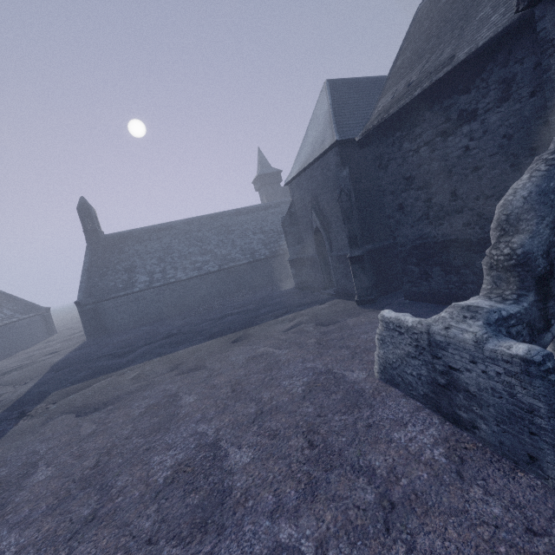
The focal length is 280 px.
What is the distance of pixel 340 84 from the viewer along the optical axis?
1614cm

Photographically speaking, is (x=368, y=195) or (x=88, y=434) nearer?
(x=88, y=434)

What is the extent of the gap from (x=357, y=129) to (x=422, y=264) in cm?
765

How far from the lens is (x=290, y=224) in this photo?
19578mm

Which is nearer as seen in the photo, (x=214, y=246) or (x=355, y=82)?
(x=355, y=82)

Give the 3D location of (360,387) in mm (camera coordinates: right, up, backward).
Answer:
(1901, -2519, -6371)

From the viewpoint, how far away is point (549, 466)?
3264 millimetres

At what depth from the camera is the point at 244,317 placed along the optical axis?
16.5 m

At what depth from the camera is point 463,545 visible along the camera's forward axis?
2.96m

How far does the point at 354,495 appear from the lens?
3826 mm

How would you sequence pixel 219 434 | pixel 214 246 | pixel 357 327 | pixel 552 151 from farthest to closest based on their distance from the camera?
pixel 214 246, pixel 357 327, pixel 219 434, pixel 552 151

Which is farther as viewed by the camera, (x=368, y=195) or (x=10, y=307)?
(x=10, y=307)

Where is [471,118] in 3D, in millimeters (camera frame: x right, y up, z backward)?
(5358, 4399, -7672)

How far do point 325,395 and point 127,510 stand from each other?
4.16 meters

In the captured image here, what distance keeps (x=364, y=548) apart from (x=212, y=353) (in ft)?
29.5

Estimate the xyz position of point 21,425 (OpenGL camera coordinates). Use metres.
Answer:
(-8.32, -4.80, -9.01)

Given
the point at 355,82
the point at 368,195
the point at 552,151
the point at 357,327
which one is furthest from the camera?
the point at 355,82

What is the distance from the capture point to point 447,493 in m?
3.54

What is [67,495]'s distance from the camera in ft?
17.2

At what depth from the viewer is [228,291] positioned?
26234 mm

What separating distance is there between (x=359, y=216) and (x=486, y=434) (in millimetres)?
10824

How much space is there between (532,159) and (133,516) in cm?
1097

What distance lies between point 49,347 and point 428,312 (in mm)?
29076
